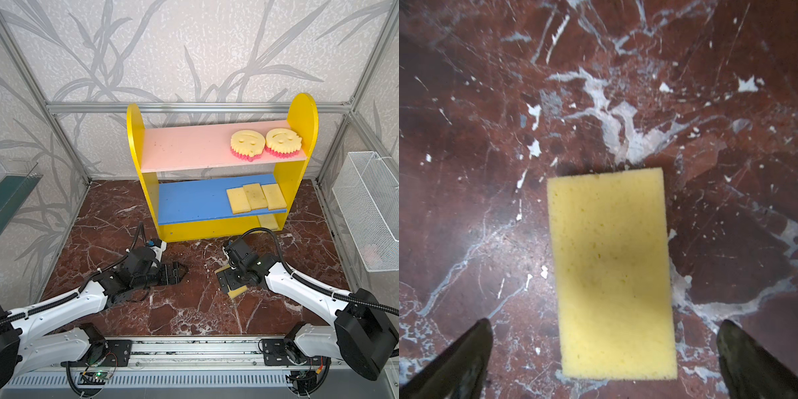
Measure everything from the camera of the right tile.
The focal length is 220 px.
Looking at this frame, how far are the fingertips from the pale yellow rectangular foam sponge @ (x=610, y=273)? Round it.
5 centimeters

